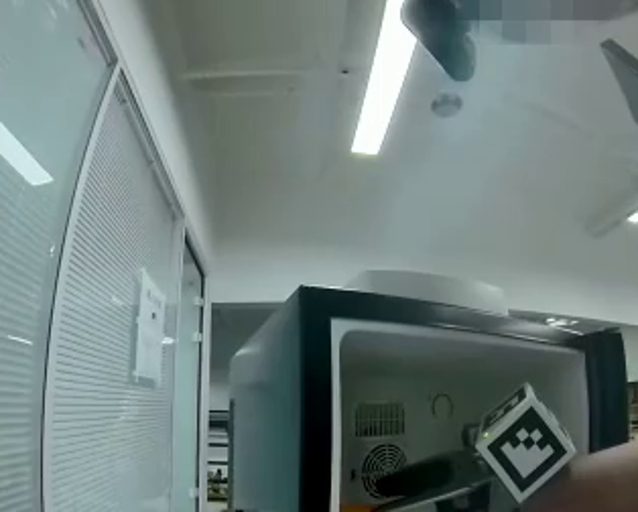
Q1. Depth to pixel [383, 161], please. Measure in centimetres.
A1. 320.8 centimetres

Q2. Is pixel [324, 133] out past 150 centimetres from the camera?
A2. yes

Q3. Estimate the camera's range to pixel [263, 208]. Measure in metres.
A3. 3.135 metres

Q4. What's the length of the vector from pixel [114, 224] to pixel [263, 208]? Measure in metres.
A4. 2.168 metres

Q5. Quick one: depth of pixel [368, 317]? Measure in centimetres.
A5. 22.5 centimetres

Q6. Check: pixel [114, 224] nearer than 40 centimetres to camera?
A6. no

